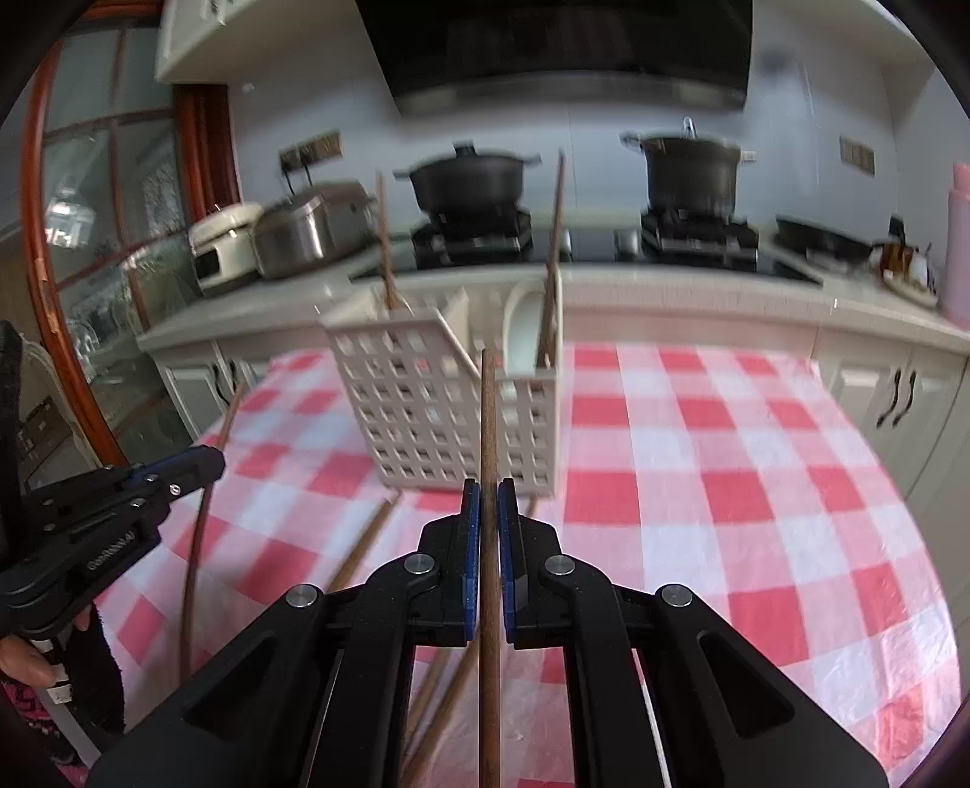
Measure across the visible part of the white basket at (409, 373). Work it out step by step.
Physical size ≈ 15.9 cm
Edge pixels: (433, 284), (459, 489)
Apparent size = sqrt((459 - 433)^2 + (489 - 284)^2) = 207 px
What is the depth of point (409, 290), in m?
0.282
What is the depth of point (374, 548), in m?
0.247
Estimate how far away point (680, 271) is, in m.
0.451
